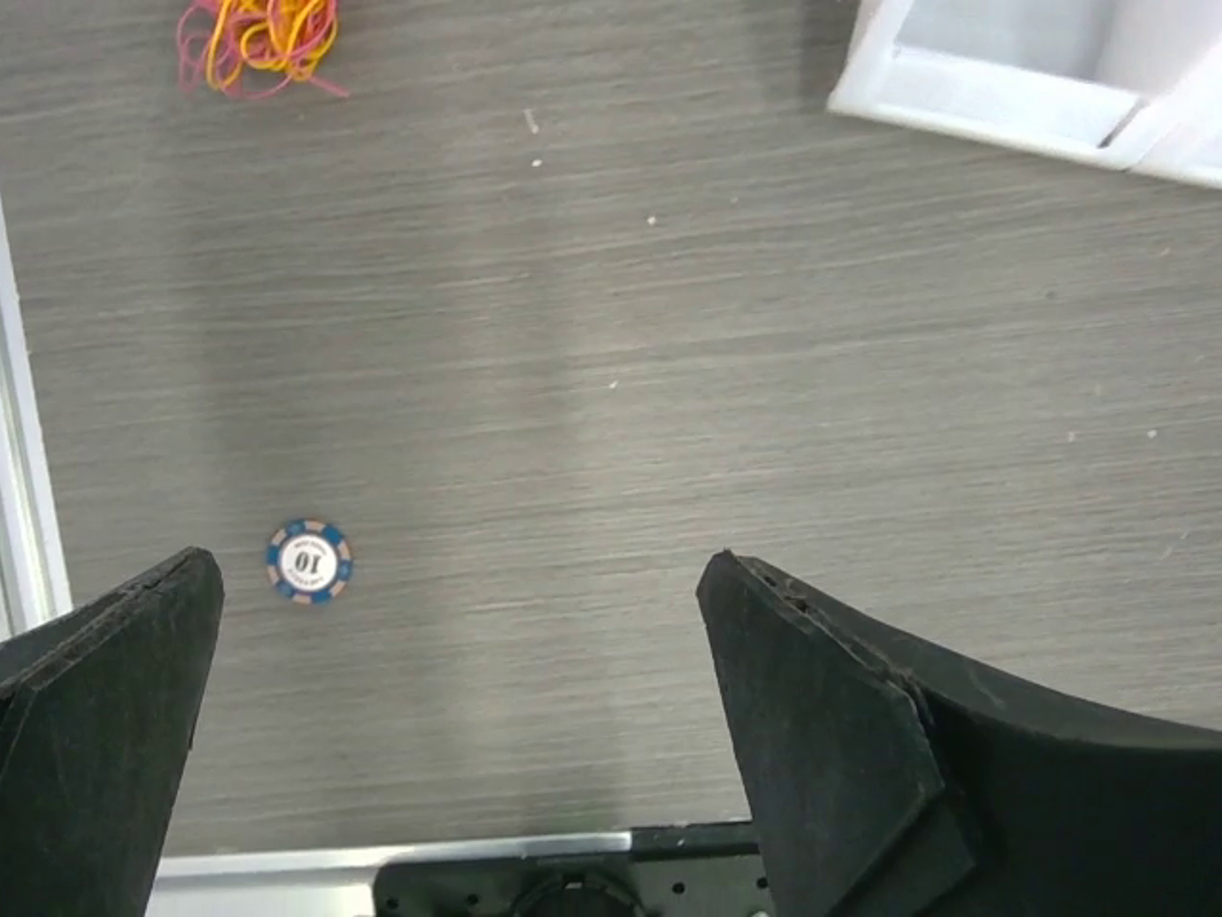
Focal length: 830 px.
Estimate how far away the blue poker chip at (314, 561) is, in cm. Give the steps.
Actual span ≈ 4.1 cm
Opposite edges: (266, 561), (352, 561)
Apparent span = 352 - 266 = 86 px
Depth = focal length × actual span / apparent span = 830 × 4.1 / 86 = 39.6 cm
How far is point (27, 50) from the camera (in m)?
0.36
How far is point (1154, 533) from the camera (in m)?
0.37
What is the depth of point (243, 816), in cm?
41.4
